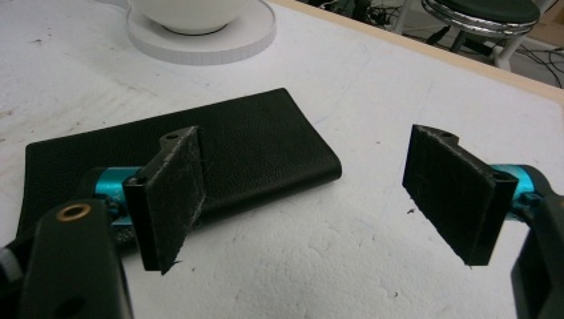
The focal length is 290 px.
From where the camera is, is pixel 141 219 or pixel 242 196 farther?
pixel 242 196

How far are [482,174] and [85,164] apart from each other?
202 millimetres

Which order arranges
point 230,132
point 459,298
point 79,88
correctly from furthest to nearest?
point 79,88
point 230,132
point 459,298

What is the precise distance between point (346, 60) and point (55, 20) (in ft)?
1.080

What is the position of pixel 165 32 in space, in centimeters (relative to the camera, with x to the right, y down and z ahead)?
(-12.1, -13.2, 29.9)

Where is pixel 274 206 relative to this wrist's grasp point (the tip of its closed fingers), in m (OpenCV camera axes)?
(-0.014, 0.025, 0.079)

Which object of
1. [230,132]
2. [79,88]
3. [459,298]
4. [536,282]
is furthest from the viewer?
[79,88]

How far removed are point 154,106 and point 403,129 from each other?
0.706 ft

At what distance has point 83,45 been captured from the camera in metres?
0.295

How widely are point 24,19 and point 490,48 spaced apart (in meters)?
2.087

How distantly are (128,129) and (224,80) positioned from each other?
10.7cm

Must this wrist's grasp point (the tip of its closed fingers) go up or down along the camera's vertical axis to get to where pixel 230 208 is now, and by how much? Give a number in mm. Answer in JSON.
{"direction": "down", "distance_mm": 23}

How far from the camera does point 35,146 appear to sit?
18.4 cm

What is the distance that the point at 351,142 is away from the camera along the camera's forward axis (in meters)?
0.236

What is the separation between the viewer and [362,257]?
17.4 cm

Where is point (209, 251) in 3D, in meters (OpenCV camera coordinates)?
(-0.042, 0.054, 0.168)

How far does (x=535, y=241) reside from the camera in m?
0.067

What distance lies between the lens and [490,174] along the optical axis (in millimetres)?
76

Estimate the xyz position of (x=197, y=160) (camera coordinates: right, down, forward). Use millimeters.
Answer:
(-31, 0, 105)

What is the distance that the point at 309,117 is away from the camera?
9.92 inches

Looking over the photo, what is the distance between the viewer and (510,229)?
0.195 m

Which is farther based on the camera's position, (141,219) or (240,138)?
(240,138)

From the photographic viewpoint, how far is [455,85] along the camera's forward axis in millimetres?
302

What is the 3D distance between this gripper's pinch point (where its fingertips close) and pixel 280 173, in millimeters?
75

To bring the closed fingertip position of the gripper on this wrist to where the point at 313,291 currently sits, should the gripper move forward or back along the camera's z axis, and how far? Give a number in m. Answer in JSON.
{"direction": "forward", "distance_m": 0.046}

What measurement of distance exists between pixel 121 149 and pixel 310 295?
0.488 ft
